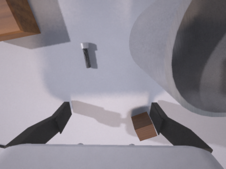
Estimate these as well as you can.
how far is the mug at (189, 51) off the gripper line vertically in the hand cam
Answer in mm. Answer in a sentence. It's 73 millimetres up.
Whether the mug at (189, 51) is to the gripper's right. Yes or no? yes
Report the depth value at the mug at (189, 51). Answer in mm. Tell me briefly. Approximately 116 millimetres.
